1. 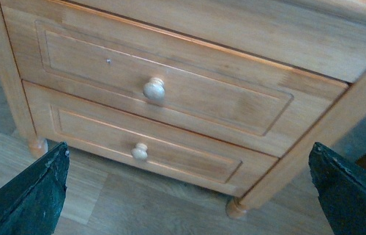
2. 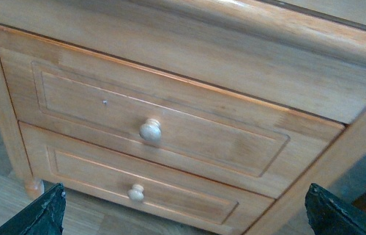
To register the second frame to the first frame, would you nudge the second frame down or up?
Up.
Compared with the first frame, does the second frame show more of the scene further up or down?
Up.
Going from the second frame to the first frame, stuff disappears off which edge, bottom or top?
Top.
